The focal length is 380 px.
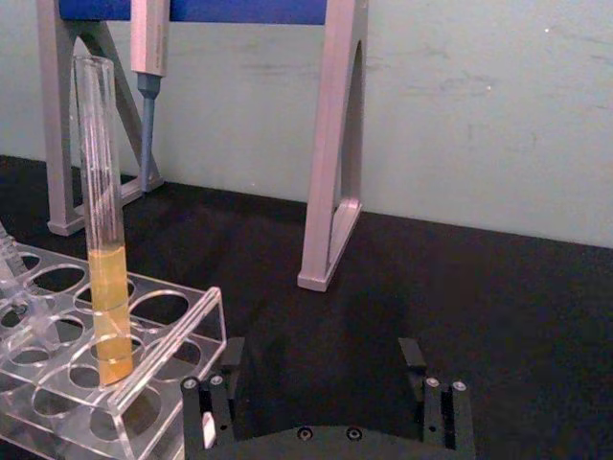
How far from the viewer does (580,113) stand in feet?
1.197

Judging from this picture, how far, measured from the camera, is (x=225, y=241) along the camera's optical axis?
1.293ft

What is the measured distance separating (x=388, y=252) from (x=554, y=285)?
0.152 meters

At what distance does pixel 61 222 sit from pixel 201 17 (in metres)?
0.254

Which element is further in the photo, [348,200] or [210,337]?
[348,200]

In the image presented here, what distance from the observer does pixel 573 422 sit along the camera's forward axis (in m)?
0.219

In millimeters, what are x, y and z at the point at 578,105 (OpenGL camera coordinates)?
(267, 121, -363)

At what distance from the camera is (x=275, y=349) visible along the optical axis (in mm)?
265

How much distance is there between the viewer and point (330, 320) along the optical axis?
292mm

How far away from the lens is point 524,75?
364mm

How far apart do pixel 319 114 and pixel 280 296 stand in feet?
0.495

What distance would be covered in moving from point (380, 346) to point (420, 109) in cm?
26.2

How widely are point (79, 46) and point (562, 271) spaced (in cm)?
62.8

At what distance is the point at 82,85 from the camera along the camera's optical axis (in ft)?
0.578

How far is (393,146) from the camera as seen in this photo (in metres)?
0.430

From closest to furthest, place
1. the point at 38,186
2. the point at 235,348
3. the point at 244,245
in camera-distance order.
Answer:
the point at 235,348 < the point at 244,245 < the point at 38,186

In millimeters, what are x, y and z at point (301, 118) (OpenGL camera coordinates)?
(-3, 134, -450)

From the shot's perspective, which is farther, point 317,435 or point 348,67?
point 348,67

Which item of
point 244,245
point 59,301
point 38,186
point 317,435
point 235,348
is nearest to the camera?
point 317,435

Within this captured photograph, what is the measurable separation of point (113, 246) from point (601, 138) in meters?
0.442

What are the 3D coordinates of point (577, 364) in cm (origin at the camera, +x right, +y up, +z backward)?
(18.9, -9.3, -25.8)

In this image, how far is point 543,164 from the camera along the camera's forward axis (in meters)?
0.394

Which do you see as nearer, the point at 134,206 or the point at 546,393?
the point at 546,393
